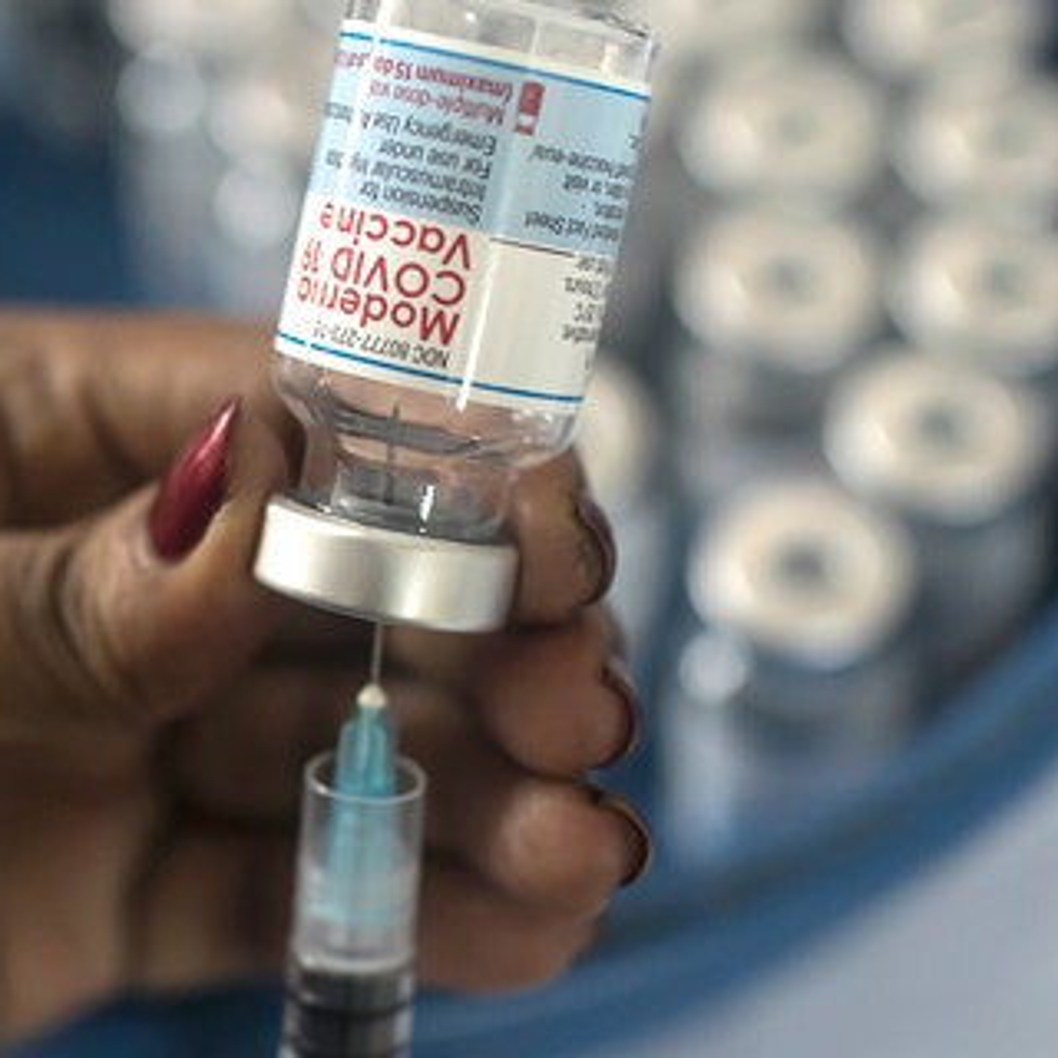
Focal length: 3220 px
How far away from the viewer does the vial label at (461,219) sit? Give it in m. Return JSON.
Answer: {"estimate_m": 0.231}
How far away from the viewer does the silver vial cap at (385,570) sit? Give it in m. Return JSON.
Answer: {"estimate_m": 0.237}
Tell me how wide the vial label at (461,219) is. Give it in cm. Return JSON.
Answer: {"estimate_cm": 2.5}
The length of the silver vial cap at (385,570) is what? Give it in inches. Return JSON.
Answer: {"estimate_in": 0.7}
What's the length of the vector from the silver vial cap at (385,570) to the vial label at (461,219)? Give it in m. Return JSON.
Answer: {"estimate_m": 0.027}
